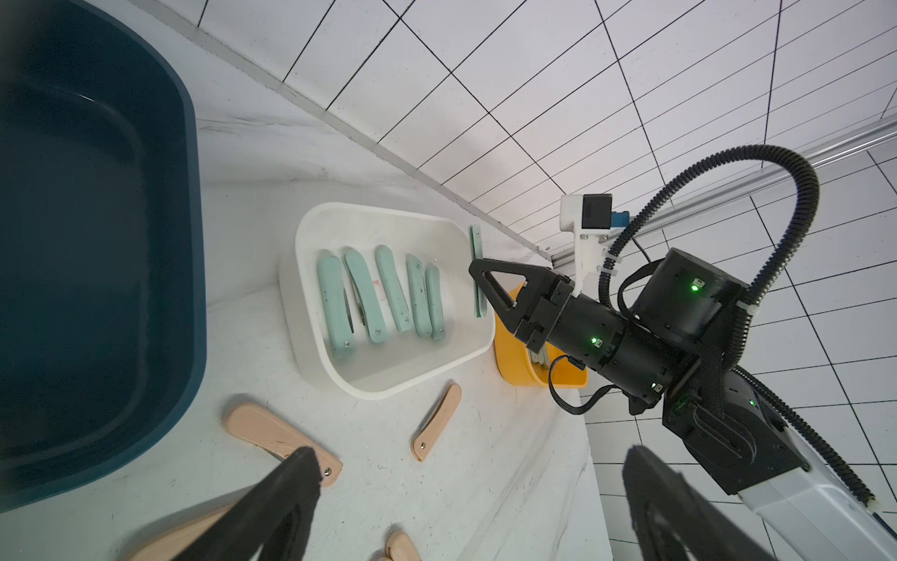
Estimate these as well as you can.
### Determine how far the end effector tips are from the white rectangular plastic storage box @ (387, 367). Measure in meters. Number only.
0.260

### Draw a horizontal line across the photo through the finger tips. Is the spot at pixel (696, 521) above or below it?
below

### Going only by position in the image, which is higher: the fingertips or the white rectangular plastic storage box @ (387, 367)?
the white rectangular plastic storage box @ (387, 367)

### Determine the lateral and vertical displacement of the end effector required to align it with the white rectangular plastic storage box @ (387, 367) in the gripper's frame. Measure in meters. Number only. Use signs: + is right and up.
(-0.082, -0.142)

